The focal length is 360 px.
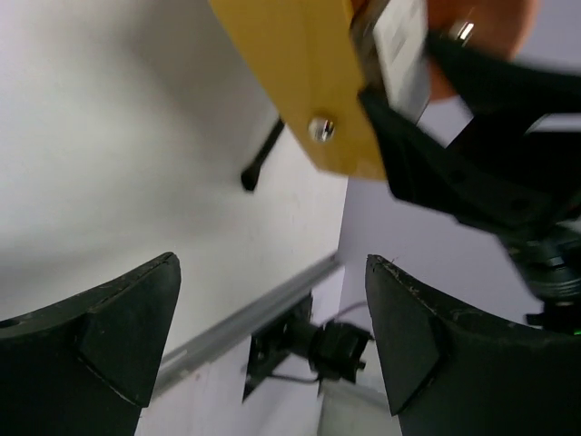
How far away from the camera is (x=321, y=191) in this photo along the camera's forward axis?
64.0 cm

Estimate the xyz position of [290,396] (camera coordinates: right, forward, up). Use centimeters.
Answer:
(1.3, 73.3, -36.2)

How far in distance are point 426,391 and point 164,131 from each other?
288 mm

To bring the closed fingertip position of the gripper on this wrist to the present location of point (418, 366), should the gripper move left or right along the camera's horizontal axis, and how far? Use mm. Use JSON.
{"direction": "right", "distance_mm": 39}

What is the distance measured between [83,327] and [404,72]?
0.213 meters

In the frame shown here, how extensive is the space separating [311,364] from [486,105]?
45.0 cm

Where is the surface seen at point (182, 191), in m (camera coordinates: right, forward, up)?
(-0.098, 0.343, 0.029)

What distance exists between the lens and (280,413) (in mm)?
708

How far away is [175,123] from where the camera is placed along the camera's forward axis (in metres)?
0.318

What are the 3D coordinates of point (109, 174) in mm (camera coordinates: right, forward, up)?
(-134, 272, 36)

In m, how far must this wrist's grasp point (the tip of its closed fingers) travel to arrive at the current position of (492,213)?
0.116

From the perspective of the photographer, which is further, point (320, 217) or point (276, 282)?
point (320, 217)

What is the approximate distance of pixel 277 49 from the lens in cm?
20.9

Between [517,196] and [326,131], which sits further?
[326,131]

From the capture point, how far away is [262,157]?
0.439 m

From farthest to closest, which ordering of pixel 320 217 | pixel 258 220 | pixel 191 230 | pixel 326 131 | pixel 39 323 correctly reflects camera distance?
pixel 320 217 > pixel 258 220 > pixel 191 230 > pixel 326 131 > pixel 39 323

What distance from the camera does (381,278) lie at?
12.2 cm

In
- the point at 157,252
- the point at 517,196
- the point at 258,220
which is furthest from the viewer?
the point at 258,220

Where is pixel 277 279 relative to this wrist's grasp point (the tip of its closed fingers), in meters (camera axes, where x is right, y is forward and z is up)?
(-0.005, 0.415, -0.075)

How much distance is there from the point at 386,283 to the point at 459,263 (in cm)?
69.8

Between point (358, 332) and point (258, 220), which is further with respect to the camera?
point (358, 332)

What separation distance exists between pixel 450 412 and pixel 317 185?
0.555 m

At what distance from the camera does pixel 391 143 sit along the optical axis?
0.228 m

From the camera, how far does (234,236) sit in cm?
43.7

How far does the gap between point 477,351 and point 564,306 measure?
10.13 inches

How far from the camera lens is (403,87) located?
0.726 feet

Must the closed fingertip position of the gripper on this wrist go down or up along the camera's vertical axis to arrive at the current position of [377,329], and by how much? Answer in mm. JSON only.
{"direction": "down", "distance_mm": 22}
